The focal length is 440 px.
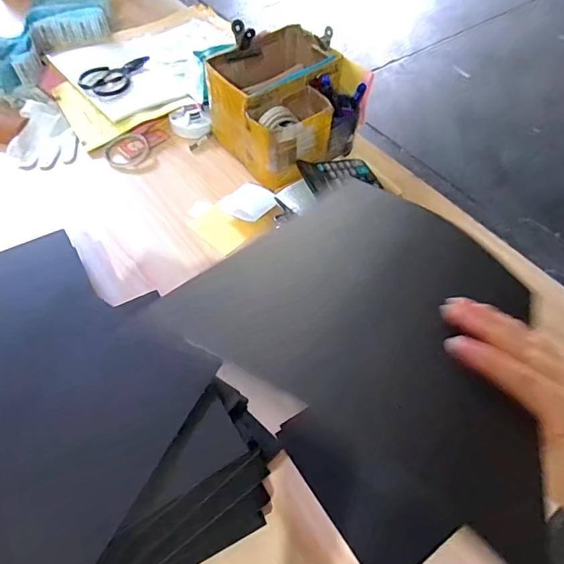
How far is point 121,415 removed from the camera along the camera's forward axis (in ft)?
1.650

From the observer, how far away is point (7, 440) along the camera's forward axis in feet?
1.440

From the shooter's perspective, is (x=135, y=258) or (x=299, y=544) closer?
(x=299, y=544)

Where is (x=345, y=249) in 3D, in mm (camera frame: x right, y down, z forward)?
(89, -45, 613)

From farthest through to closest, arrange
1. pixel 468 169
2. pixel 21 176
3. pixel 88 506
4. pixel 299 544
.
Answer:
pixel 468 169 → pixel 21 176 → pixel 299 544 → pixel 88 506

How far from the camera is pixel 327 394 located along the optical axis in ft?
1.949

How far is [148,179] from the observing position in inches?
32.87

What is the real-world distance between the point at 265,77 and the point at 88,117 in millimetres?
366

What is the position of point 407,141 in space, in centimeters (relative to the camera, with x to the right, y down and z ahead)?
(65.2, -73.2, 227.8)

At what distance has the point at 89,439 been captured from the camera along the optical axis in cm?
47.5

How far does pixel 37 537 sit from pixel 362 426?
1.202 feet

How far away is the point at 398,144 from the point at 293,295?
189.4 cm

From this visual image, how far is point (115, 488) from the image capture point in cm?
46.2

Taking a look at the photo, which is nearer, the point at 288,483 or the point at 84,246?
the point at 288,483

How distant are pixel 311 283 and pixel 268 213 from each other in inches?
7.39

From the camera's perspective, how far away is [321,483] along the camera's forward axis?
0.538 meters

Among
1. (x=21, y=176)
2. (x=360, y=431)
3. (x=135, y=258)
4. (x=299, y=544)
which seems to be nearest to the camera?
(x=299, y=544)

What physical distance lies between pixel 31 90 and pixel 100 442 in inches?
32.37

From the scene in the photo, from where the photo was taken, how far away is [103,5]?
1120 millimetres

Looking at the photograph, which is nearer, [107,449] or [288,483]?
[107,449]

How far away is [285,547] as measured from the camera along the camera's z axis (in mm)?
499

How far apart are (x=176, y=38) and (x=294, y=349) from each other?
2.805 ft

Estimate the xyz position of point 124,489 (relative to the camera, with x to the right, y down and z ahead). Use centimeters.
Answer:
(-16.2, 21.4, 46.6)
